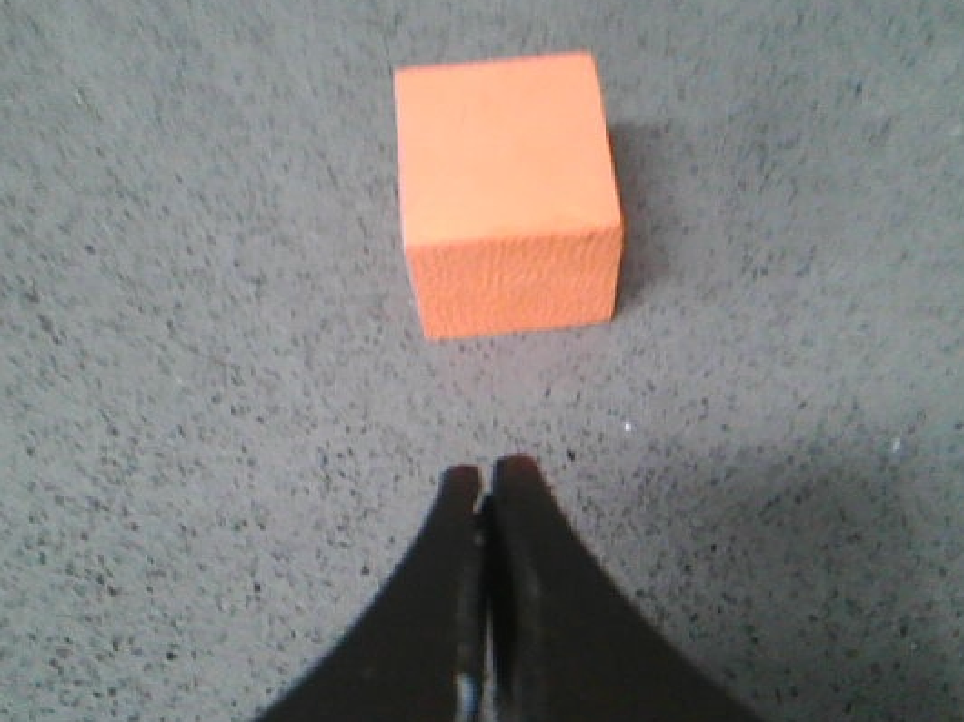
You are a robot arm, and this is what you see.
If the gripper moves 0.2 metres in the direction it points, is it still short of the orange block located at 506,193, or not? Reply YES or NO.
NO
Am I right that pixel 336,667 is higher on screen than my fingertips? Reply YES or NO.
NO
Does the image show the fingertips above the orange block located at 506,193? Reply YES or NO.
NO
